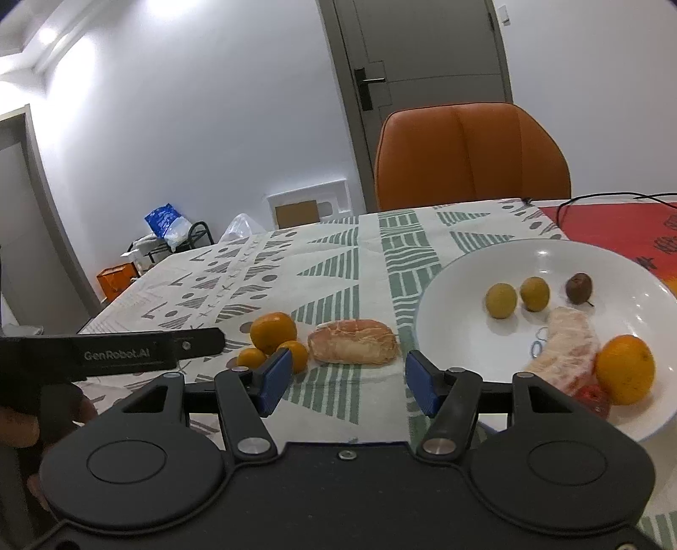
pixel [293, 263] depth from viewpoint - 0.39 m
the red mat seen at [614, 224]/pixel [78, 317] farther from lens - pixel [78, 317]
distance from camera to pixel [232, 171] - 1.67 m
depth order pixel [419, 270] vs pixel [136, 231] - farther - pixel [136, 231]
farther object (pixel [285, 23] | pixel [96, 180]) - pixel [96, 180]
the red mat seen at [614, 224] to pixel [293, 263] dist - 0.45 m
